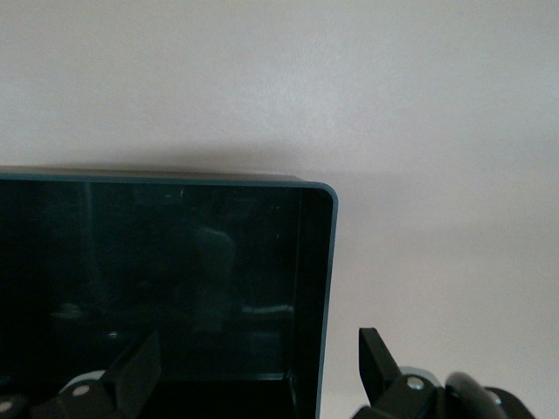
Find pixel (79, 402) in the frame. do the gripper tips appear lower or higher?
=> Higher.
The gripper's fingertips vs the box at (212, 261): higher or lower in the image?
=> Lower.
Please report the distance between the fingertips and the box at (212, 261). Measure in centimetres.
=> Roughly 18 cm.
